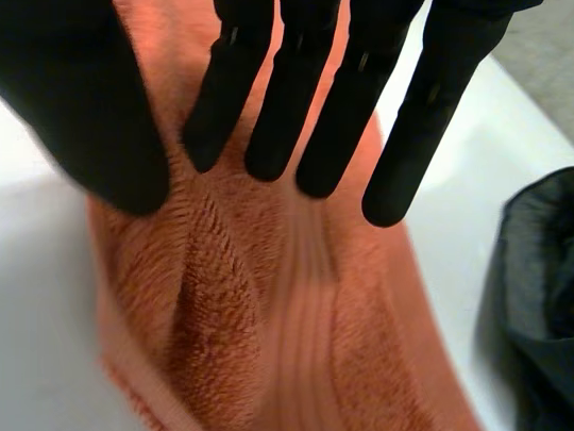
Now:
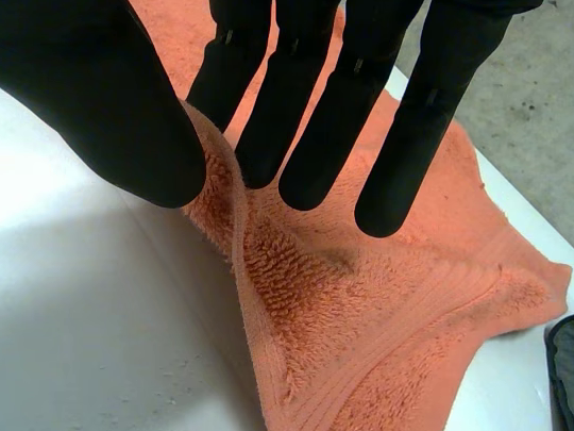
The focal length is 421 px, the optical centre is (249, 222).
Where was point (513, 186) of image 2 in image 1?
[512, 79]
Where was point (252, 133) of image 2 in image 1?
moved
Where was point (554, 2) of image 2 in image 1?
out of view
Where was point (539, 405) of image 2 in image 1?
[478, 263]
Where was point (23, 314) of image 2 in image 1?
out of view
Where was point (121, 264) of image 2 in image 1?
out of view
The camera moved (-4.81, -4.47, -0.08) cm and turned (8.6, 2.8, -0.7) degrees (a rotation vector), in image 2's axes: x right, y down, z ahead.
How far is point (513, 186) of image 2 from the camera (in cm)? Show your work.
Match in image 1: (512, 79)
Lens distortion: small
Without the rotation = (512, 79) rotated by (-8.6, -2.8, 0.7) degrees = (476, 152)
Disparity in x = 476 - 513 = -37 px
Pixels from centre = 476 - 249 = 227 px
Depth = (focal length · move right - pixels from centre · move ahead) / disparity = (421 · (-4.81) - 227 · (-0.08)) / (-37) = (-2025.01 - (-18.16)) / (-37) = -2006.85 / (-37) = 54.2 cm
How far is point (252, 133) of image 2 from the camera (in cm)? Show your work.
Match in image 1: it moved, so can't triangulate
Depth by eye ≈ 13.5 cm
